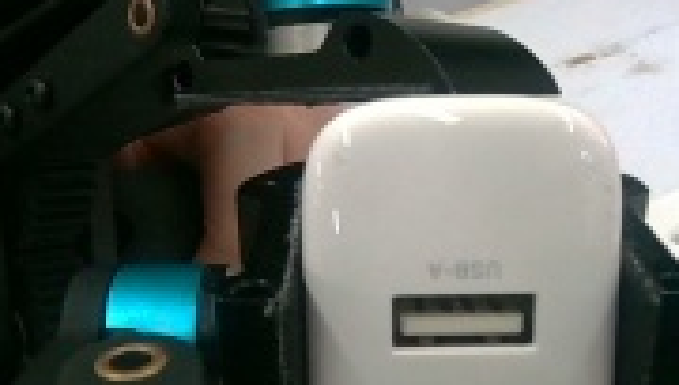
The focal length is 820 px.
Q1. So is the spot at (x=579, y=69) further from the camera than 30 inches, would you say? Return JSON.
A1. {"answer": false}

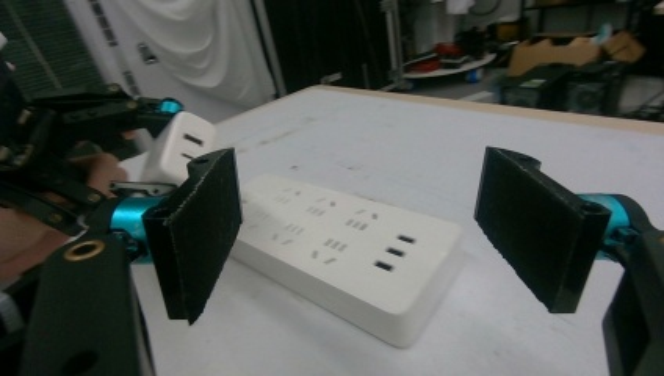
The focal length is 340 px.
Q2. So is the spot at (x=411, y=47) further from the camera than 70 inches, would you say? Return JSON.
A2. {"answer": true}

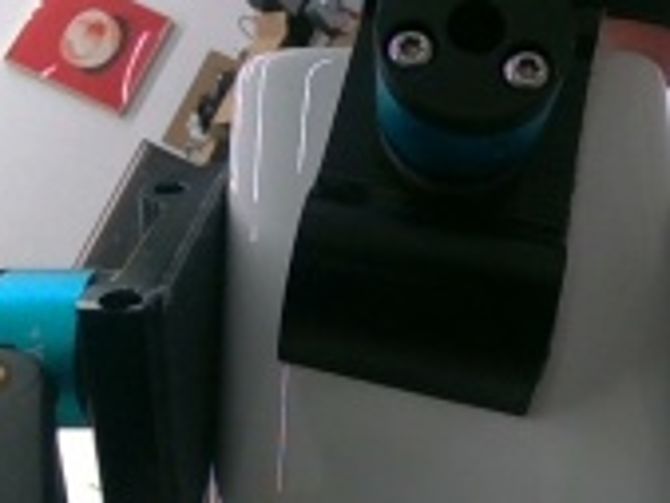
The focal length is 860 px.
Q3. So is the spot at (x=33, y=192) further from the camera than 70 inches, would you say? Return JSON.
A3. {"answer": true}

